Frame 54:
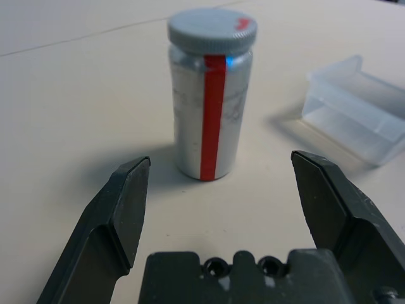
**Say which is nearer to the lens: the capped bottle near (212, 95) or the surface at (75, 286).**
The surface at (75, 286).

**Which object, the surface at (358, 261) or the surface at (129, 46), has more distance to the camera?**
The surface at (129, 46).

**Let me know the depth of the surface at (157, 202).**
19cm.

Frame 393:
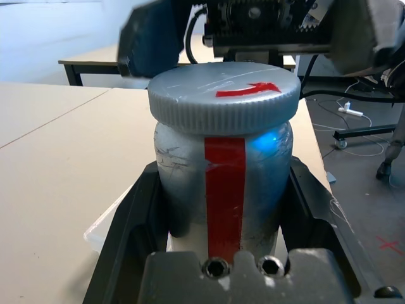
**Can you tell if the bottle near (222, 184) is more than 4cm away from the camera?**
Yes.

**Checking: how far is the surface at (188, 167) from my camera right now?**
8cm.

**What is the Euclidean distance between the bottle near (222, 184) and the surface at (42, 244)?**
29cm.

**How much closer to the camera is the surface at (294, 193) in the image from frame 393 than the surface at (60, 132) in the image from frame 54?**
14cm.

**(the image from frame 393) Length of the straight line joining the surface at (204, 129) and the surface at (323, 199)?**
5cm.

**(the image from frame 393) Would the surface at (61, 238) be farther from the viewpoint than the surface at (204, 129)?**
Yes.

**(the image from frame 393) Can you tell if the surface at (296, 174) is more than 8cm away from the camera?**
Yes.

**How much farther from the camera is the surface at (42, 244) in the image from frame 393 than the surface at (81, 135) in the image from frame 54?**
4cm.

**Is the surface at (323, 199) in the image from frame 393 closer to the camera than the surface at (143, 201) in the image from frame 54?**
Yes.

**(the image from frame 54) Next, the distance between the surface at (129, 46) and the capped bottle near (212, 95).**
31cm.

